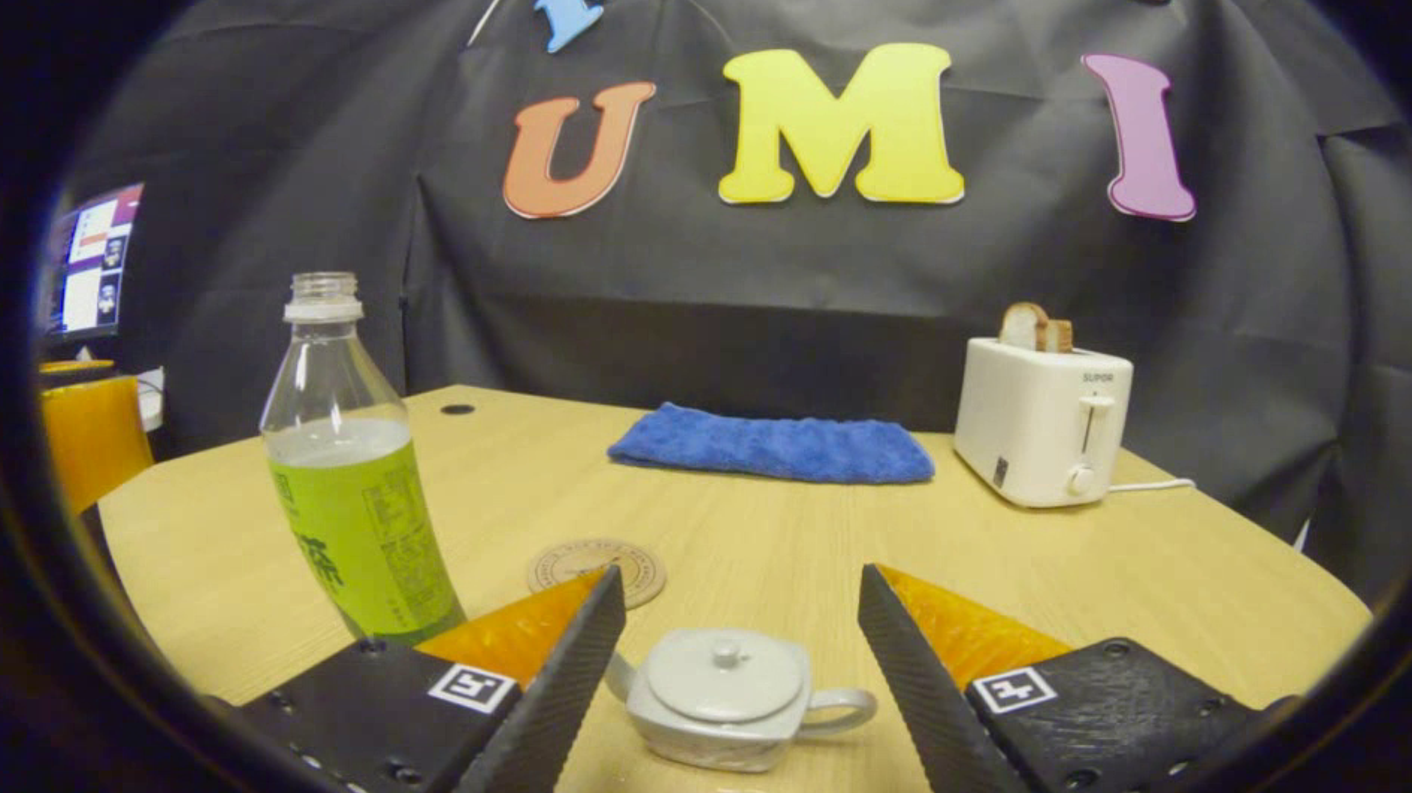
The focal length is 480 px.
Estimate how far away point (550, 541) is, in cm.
31.4
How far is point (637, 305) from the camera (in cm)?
71.2
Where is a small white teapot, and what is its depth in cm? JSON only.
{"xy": [720, 698], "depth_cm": 11.4}
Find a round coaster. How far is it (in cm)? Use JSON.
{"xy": [581, 556], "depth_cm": 29.6}
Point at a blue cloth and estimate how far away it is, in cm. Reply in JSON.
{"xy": [821, 451], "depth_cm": 51.6}
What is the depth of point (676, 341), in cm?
70.2
